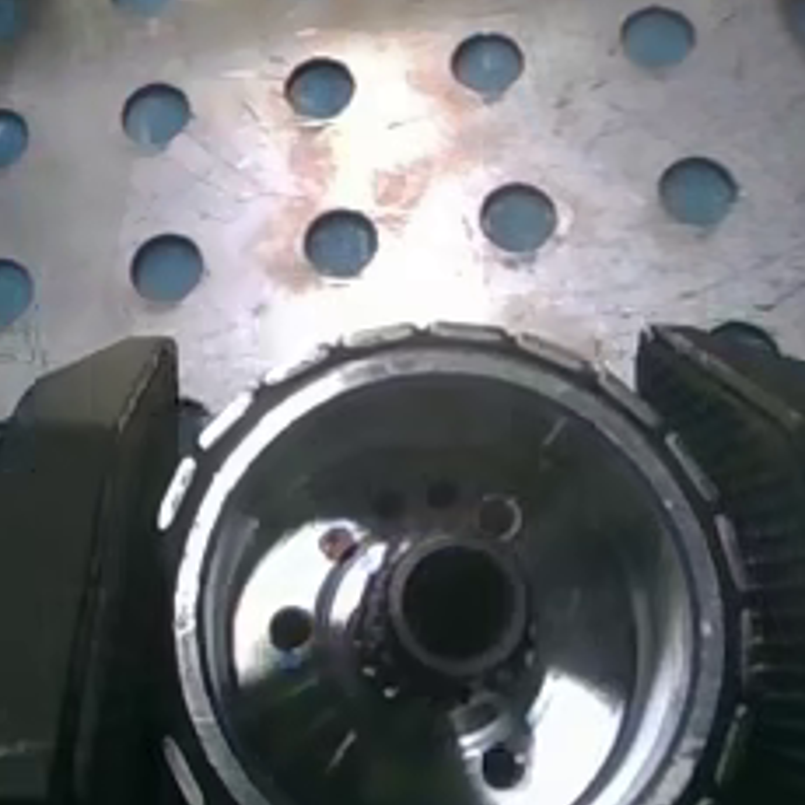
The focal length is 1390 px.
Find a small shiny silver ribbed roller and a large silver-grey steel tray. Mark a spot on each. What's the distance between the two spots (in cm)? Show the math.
Small shiny silver ribbed roller: at (442, 624), depth: about 8.6 cm
Large silver-grey steel tray: at (295, 106), depth: about 13.0 cm
Offset across the image: about 3.8 cm
Depth offset = 13.0 - 8.6 = 4.4 cm
Total distance = sqrt(offset across the image^2 + depth offset^2) = sqrt(3.8^2 + 4.4^2) = 5.8 cm
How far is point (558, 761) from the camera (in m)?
0.084
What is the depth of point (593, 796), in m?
0.084
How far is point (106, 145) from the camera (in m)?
0.131
